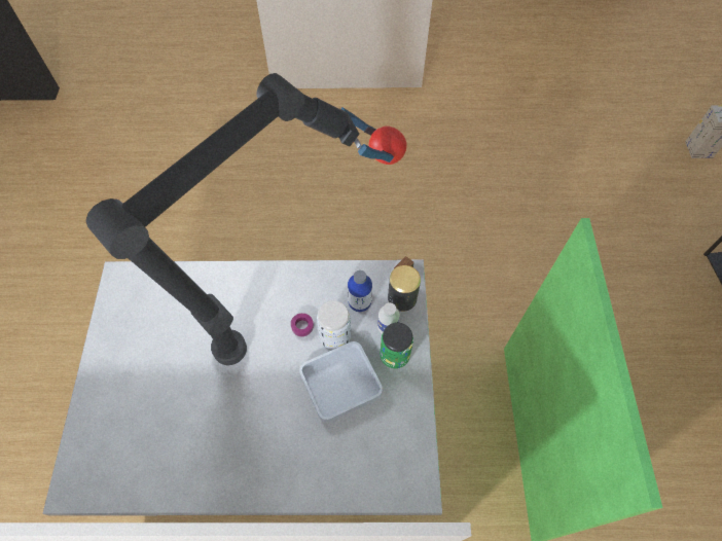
Estimate depth: the jar at (x=333, y=324).
=> ~1.27 m
Of the surface at (x=397, y=121) and the surface at (x=327, y=395), which lies nearer to the camera?
=> the surface at (x=327, y=395)
Looking at this photo, what's the depth of the tray at (x=340, y=382)?
=> ~1.33 m
How far back from the lens is the surface at (x=447, y=417)?
=> ~1.95 m
Would the surface at (x=369, y=251) be farther from the viewpoint than the surface at (x=356, y=282)? Answer yes or no.
=> yes
